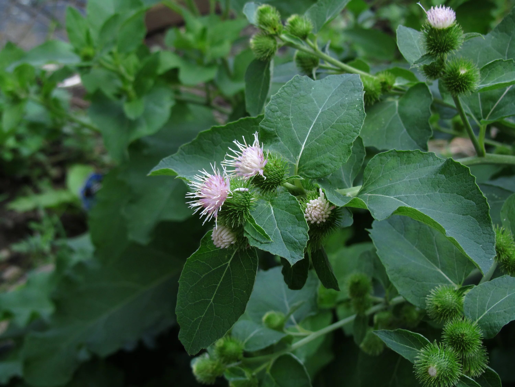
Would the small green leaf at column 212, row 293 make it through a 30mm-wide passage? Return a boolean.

False

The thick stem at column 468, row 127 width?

4mm

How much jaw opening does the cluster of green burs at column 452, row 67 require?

32mm

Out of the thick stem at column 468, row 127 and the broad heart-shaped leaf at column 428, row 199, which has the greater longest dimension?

The broad heart-shaped leaf

